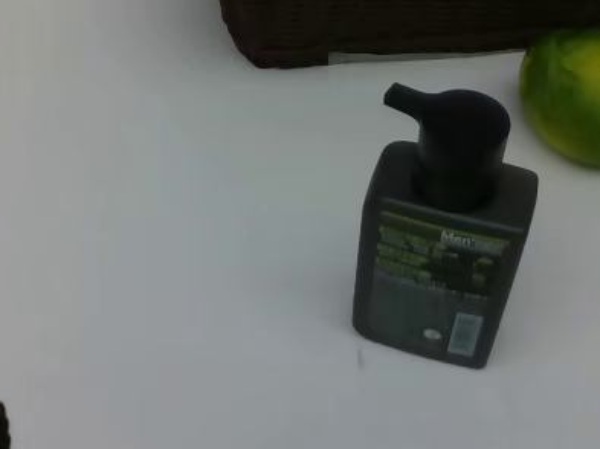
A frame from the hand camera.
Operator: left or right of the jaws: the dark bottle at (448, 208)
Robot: right
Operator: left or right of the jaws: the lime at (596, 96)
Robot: right
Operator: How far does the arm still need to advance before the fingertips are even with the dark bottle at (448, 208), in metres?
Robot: 0.213 metres
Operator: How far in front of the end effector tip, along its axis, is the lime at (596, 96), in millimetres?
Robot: 341 millimetres
